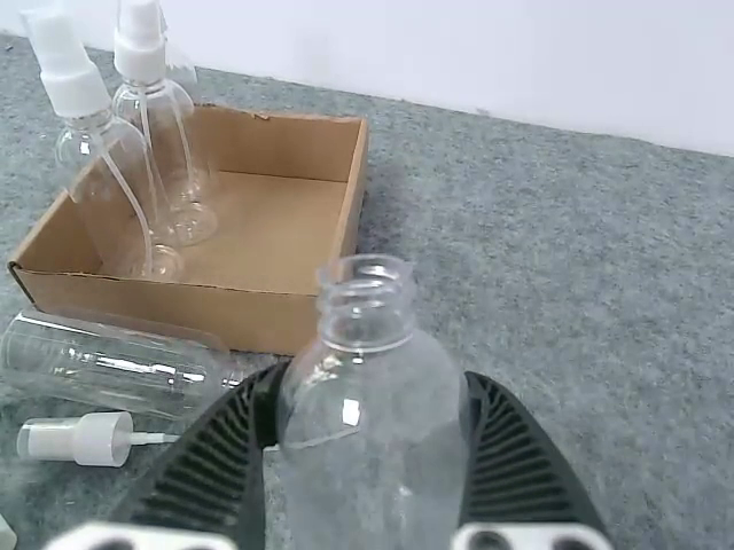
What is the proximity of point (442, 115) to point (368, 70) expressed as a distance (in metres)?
0.070

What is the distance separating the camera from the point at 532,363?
0.272 m

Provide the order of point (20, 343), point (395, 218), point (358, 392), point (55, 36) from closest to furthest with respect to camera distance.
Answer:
point (358, 392)
point (55, 36)
point (20, 343)
point (395, 218)

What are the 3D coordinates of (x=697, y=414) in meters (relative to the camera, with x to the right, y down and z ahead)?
(0.159, 0.069, 0.258)

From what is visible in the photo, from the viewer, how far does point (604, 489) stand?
0.232 metres

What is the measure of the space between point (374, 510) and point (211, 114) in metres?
0.278

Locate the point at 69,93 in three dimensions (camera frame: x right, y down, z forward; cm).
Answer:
(-12.8, -7.6, 21.4)

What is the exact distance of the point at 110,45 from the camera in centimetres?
46.7

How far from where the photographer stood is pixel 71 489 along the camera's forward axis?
223mm

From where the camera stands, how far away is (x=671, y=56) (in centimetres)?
36.2

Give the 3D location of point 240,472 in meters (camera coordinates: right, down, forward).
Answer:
(-0.025, 0.035, 0.093)

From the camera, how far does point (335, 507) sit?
0.112 metres

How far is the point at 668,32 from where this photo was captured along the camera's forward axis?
0.353m

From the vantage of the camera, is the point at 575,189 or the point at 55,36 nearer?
the point at 55,36

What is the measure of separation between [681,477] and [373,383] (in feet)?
0.660

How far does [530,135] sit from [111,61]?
0.371 metres

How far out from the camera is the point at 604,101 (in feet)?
1.295

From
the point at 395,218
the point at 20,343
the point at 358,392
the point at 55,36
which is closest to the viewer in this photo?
the point at 358,392

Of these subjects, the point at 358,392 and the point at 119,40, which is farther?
the point at 119,40

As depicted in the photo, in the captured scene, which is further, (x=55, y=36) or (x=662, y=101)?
(x=662, y=101)

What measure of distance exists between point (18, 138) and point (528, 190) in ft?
1.248

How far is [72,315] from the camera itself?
25.4cm

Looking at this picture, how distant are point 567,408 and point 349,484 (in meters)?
0.178
